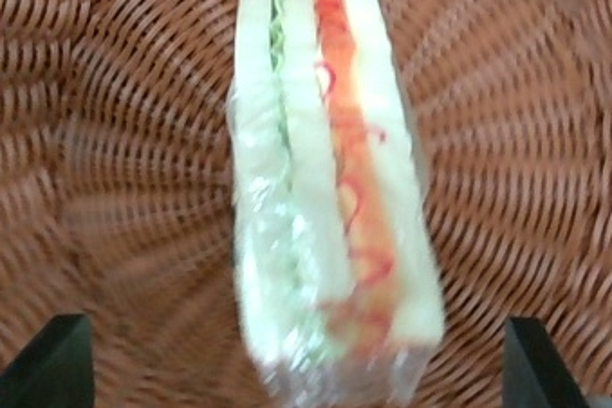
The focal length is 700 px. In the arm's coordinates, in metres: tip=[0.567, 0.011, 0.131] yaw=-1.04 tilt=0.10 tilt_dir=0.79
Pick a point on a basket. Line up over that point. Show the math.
Basket: pixel (573, 65)
Where the gripper would land: (303, 327)
Gap right in the picture ≈ 0.096 m
Gap up in the picture ≈ 0.059 m
Picture right, in the arm's axes = (cos(yaw), sin(yaw)) = (cos(-1.04), sin(-1.04)) = (0.506, -0.862)
Picture up, in the arm's axes = (-sin(yaw), cos(yaw)) = (0.862, 0.506)
Move = gap right * picture right + gap up * picture up = 0.096 * (0.506, -0.862) + 0.059 * (0.862, 0.506) = (0.099, -0.053) m
Goal = tip + move = (0.567, 0.011) + (0.099, -0.053) = (0.666, -0.042) m
Length of the move = sqrt(0.099^2 + (-0.053)^2) = 0.112 m
Lined up before moving (within 0.02 m)? 0.112 >= 0.02, so no
